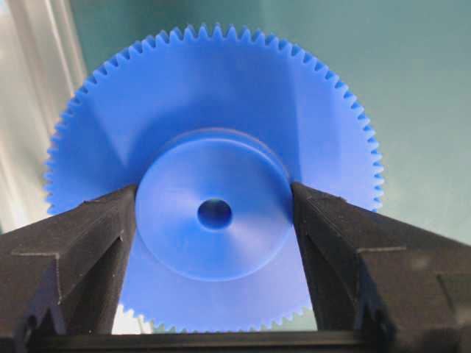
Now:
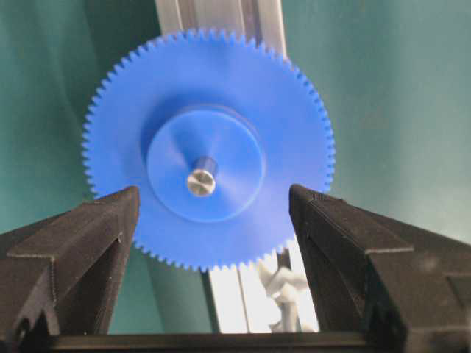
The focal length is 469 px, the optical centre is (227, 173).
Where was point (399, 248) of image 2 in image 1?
on the gripper
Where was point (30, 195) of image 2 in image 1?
out of view
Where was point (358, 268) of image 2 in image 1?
on the gripper
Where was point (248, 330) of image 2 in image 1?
hidden
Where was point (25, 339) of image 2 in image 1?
on the gripper
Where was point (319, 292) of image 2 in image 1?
on the gripper
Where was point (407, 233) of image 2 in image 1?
on the gripper
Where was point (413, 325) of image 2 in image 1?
on the gripper
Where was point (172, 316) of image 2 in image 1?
out of view
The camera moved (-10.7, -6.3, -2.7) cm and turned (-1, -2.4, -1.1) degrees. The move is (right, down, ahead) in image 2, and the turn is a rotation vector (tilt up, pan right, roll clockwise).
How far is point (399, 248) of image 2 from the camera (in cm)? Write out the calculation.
In image 1: it moves with the camera, so can't triangulate
Depth: about 9.8 cm
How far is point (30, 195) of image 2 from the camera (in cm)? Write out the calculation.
In image 1: out of view, so can't triangulate
Depth: about 29.4 cm
